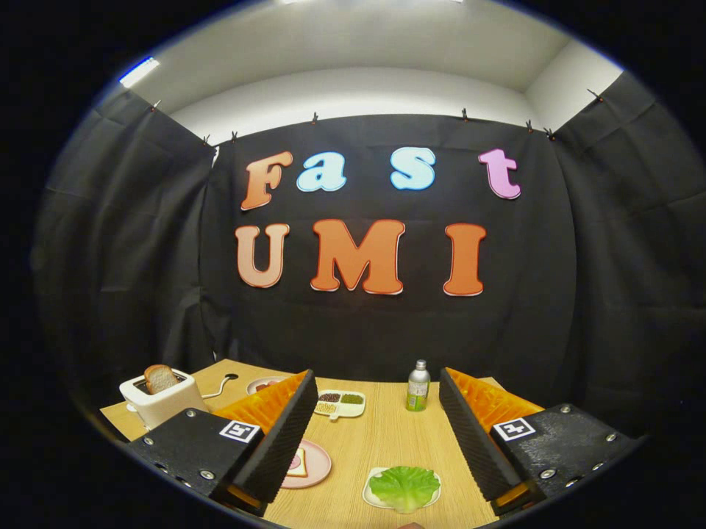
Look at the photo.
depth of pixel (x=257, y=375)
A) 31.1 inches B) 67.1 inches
A
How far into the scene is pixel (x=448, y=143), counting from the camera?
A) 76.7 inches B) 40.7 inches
B
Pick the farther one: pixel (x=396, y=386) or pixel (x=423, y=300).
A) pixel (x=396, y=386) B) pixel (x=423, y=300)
B
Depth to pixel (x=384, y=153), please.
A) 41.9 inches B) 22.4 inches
A
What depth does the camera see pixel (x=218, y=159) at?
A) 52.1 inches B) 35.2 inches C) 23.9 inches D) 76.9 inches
A
